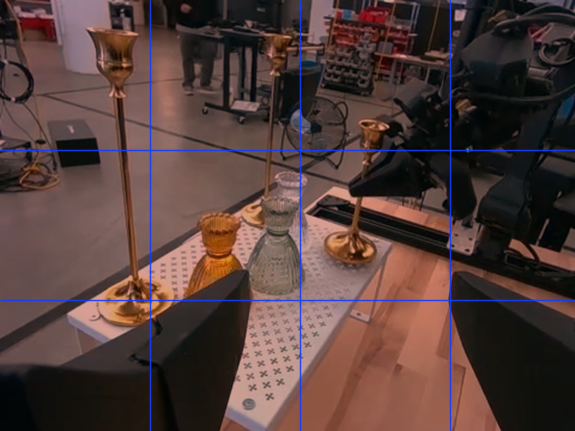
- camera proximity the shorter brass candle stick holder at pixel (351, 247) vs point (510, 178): The shorter brass candle stick holder at pixel (351, 247)
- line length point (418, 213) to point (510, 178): 29.0 centimeters
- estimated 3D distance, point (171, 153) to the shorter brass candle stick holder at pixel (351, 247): 298.5 centimeters
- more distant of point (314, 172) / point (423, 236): Point (314, 172)
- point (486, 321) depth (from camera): 8.4 centimeters
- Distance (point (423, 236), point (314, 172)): 229.8 centimeters
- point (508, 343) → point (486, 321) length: 0.8 centimeters
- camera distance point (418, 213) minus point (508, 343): 84.4 centimeters
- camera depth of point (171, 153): 323.2 centimeters
